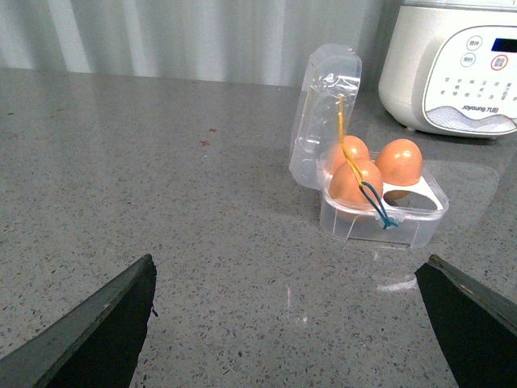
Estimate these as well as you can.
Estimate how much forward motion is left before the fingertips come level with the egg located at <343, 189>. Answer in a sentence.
The gripper's remaining advance to be level with the egg located at <343, 189> is 149 mm.

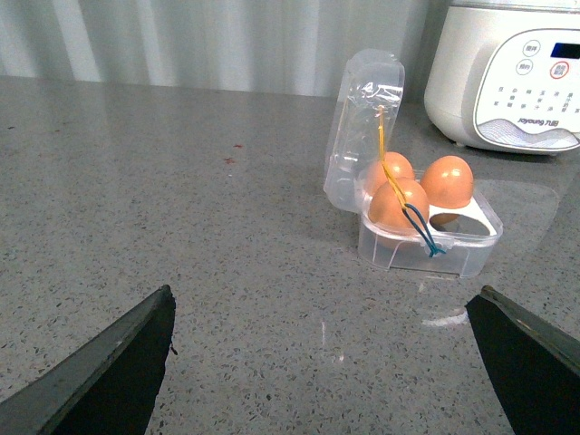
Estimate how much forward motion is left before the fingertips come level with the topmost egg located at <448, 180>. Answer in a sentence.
The gripper's remaining advance to be level with the topmost egg located at <448, 180> is 190 mm.

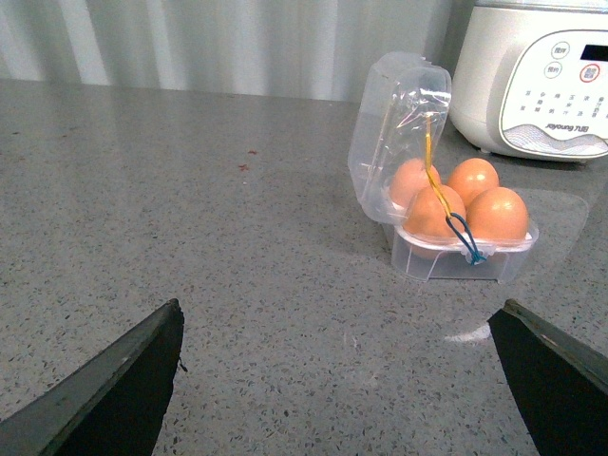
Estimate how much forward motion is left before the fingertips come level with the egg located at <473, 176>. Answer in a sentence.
The gripper's remaining advance to be level with the egg located at <473, 176> is 200 mm.

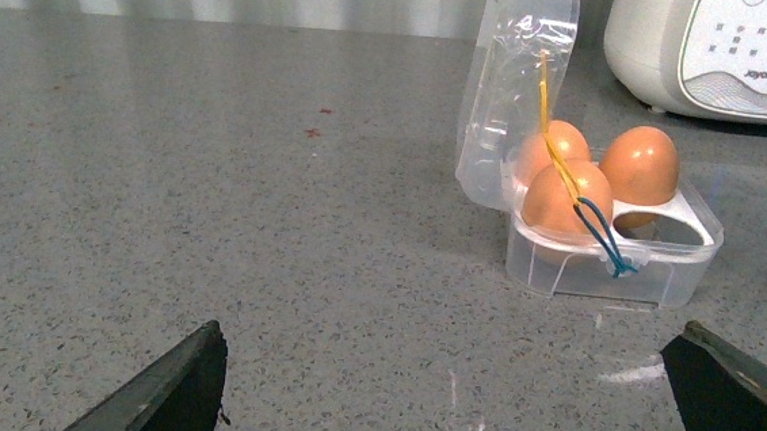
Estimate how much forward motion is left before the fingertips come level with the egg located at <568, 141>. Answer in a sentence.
The gripper's remaining advance to be level with the egg located at <568, 141> is 194 mm.

